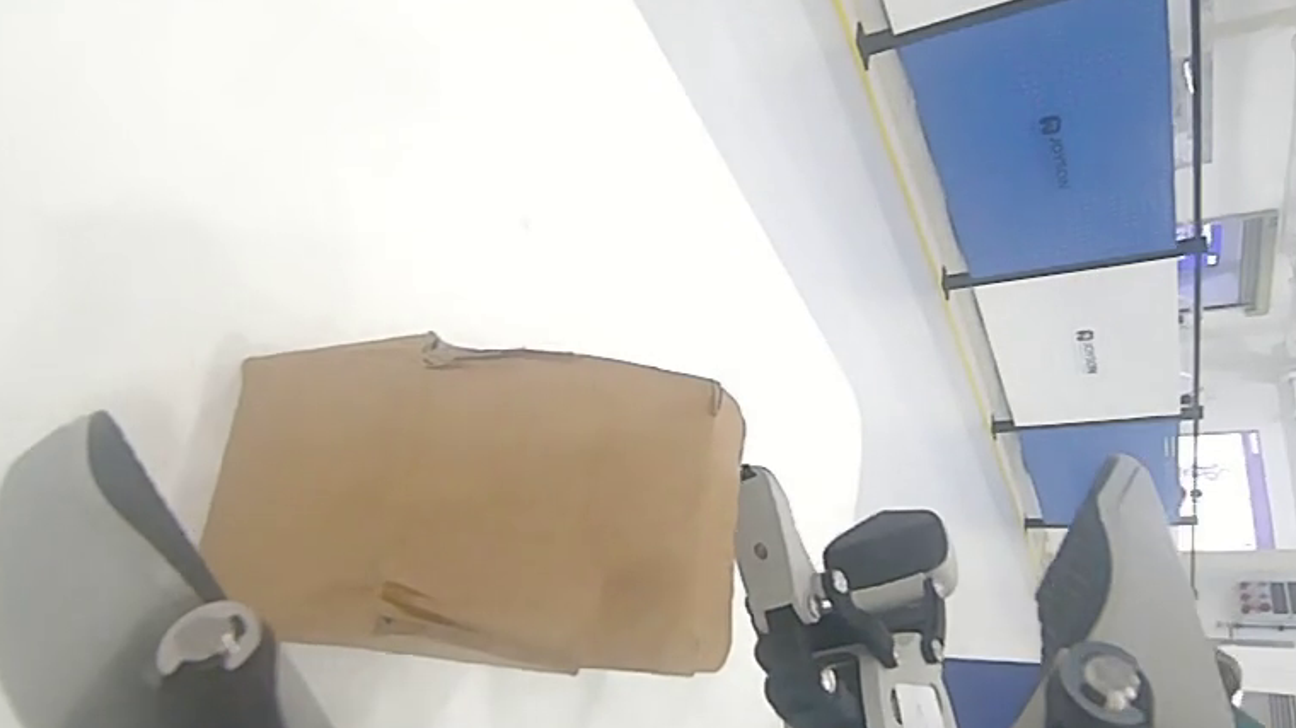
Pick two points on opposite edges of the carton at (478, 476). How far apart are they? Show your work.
Real size ≈ 7.6 cm
Endpoints: (457, 659), (493, 351)
Apparent size = sqrt((493 - 457)^2 + (659 - 351)^2) = 310 px
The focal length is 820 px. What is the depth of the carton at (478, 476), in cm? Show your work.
Depth = focal length * real size / apparent size = 820 * 7.6 / 310 = 20.1 cm
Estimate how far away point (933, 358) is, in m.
3.87
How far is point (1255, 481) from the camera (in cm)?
568.3
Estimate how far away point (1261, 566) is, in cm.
537.4
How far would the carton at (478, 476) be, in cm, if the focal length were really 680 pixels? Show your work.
Depth = focal length * real size / apparent size = 680 * 7.6 / 310 = 16.7 cm
